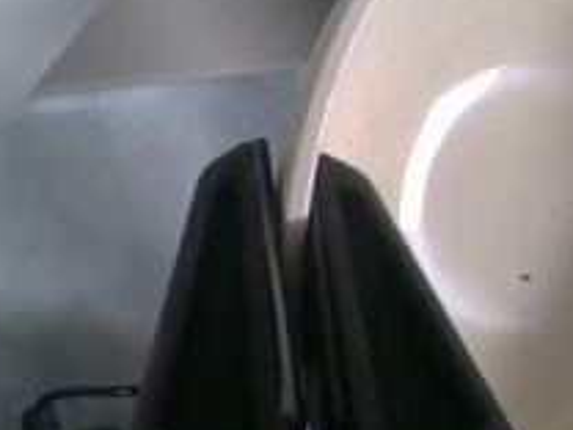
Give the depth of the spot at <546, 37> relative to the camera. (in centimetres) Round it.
~17 centimetres.

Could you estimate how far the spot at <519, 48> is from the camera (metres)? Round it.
~0.16 metres.

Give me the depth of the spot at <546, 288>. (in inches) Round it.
~7 inches.

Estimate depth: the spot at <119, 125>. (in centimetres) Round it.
~85 centimetres.

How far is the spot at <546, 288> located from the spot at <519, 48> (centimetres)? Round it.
~5 centimetres.

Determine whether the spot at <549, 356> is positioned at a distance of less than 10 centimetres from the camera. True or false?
False.

